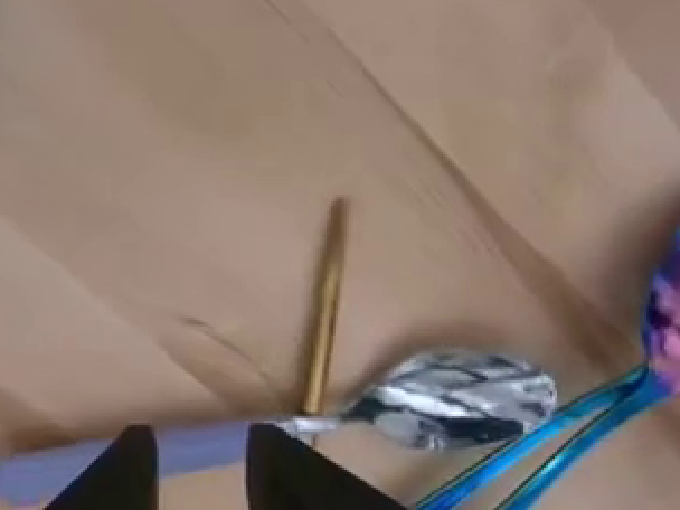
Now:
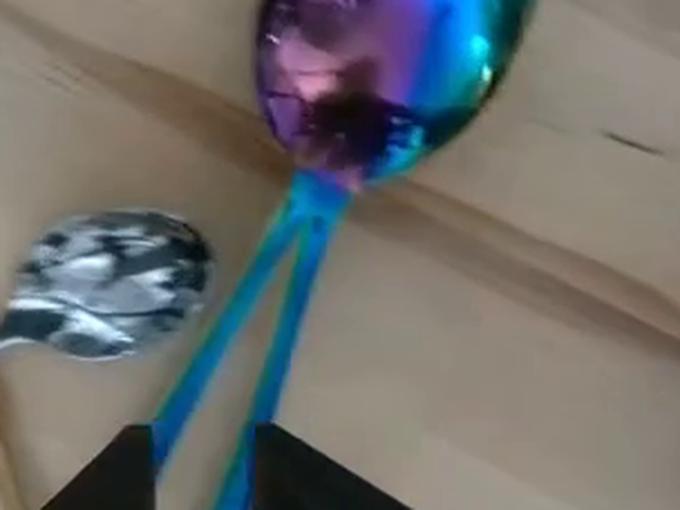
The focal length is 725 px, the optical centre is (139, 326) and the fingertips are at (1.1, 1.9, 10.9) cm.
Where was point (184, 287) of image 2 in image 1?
[505, 414]
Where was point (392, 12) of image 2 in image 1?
out of view
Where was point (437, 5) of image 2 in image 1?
out of view
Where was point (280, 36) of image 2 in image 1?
[660, 270]
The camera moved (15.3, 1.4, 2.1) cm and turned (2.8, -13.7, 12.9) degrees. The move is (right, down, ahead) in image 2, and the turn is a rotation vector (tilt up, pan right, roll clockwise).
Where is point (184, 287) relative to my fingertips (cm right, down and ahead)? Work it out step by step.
In image 1: (505, 414)
Lens distortion: small
Without the rotation = (505, 414) rotated by (-2.8, 13.7, -12.9) degrees = (777, 347)
Parallax in x = 777 − 184 = 593 px
Pixels from centre = 777 − 139 = 638 px
Depth = (focal length × move right − pixels from centre × move ahead) ÷ parallax = (725 × 15.3 − 638 × 2.1) ÷ 593 = (11092.5 − 1339.8) ÷ 593 = 9752.7 ÷ 593 = 16.4 cm
Right of the camera = (x − centre x) × depth ÷ focal length = (184 − 139) × 16.4 ÷ 725 = 1.0 cm
Down from the camera = (y − centre y) × depth ÷ focal length = (287 − 326) × 16.4 ÷ 725 = -0.9 cm
Offset = (right, down, depth) − fingertips = (1.0, -0.9, 16.4) − (1.1, 1.9, 10.9) = (-0.1, -2.8, 5.5) cm
Between the fingers? no
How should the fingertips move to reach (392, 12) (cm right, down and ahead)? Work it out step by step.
In image 1: out of view, so can't triangulate
Depth ≈ 13.1 cm
Right of the camera = (x − centre x) × depth ÷ focal length = (392 − 139) × 13.1 ÷ 725 = 4.6 cm
Down from the camera = (y − centre y) × depth ÷ focal length = (12 − 326) × 13.1 ÷ 725 = -5.7 cm
Offset = (right, down, depth) − fingertips = (4.6, -5.7, 13.1) − (1.1, 1.9, 10.9) = (3.5, -7.6, 2.2) cm
Between the fingers? no
